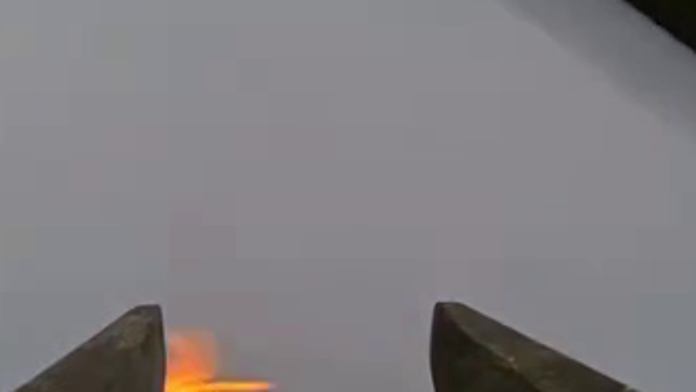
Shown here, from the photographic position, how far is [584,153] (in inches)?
7.86

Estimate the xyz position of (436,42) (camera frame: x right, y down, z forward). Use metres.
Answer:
(0.024, -0.044, 0.205)

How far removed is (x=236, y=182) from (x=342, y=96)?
39 mm

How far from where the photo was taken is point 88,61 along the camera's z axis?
184 mm

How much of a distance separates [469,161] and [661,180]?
2.07 inches

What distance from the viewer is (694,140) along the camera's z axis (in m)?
0.207

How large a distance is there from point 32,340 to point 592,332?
13.9 cm

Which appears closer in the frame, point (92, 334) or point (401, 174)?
point (92, 334)

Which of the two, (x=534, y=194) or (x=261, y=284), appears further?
(x=534, y=194)

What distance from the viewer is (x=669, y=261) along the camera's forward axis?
0.629ft

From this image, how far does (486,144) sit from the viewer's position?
19.5cm

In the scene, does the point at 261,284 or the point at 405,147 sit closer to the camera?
the point at 261,284

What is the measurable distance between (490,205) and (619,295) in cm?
3.9

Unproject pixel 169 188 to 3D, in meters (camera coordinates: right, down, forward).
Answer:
(-0.047, -0.002, 0.175)

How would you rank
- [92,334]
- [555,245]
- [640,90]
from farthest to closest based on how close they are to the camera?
[640,90]
[555,245]
[92,334]

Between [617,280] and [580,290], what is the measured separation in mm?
11

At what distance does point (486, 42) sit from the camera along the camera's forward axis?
0.683 feet

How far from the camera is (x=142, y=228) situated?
16.9cm

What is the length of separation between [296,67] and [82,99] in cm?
6.1

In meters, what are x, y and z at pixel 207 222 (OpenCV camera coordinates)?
(-0.037, 0.007, 0.173)

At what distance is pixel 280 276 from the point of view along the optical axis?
0.171 meters

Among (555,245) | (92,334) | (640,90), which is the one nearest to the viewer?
(92,334)

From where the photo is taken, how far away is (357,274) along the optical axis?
0.575 feet
